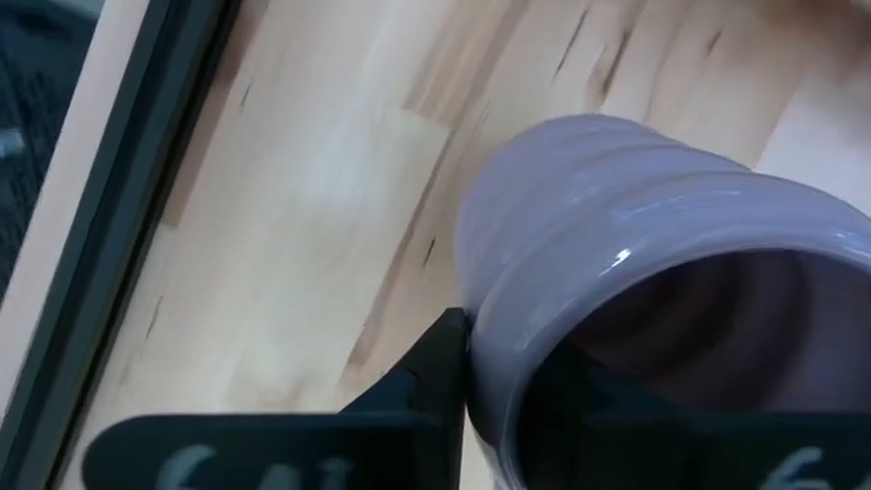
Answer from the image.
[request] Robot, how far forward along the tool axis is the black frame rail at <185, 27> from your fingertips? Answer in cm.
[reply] The black frame rail at <185, 27> lies ahead of the gripper tips, along the gripper axis, by 7 cm.
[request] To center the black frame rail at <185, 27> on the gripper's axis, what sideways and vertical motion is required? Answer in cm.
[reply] For a straight-on approach to the black frame rail at <185, 27>, shift the end effector 10 cm left and 8 cm up.
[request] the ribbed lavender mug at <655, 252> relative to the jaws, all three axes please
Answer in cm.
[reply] Using the gripper's own axes, the move from the fingertips to the ribbed lavender mug at <655, 252> is 2 cm right, 3 cm up and 3 cm back.
